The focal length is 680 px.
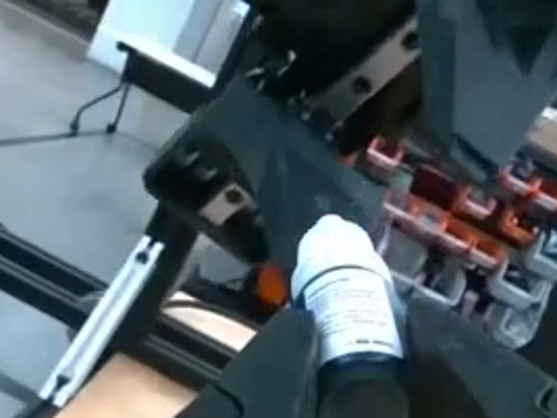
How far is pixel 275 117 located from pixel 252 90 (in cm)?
1.1

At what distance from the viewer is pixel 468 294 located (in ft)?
6.854

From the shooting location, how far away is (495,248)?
6.773 feet

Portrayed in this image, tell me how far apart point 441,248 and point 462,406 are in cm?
208.3

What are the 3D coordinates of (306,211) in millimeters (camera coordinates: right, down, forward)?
(7, 1, 168)

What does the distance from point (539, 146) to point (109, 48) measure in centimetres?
355.5

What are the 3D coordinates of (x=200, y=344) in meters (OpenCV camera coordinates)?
(-0.072, 0.126, 0.629)

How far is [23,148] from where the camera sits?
11.832ft

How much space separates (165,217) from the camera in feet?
1.849

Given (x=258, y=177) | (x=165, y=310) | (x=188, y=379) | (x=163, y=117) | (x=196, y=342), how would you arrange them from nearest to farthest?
(x=258, y=177), (x=188, y=379), (x=196, y=342), (x=165, y=310), (x=163, y=117)

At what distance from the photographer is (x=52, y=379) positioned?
49.2 cm

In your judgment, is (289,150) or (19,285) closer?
(289,150)

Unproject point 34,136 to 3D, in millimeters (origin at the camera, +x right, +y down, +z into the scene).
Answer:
(-1357, -404, 3777)

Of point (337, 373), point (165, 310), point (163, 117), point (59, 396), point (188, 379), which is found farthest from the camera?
point (163, 117)

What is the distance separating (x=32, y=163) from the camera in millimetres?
3475

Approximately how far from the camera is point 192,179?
0.728ft

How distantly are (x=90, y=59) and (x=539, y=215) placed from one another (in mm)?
3684

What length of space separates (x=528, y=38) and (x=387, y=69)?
0.043 m

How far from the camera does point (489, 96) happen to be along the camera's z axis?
14.0cm

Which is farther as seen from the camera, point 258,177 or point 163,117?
point 163,117

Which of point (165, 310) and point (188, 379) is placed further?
point (165, 310)

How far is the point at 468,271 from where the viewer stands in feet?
6.814

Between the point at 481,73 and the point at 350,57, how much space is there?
0.057 meters
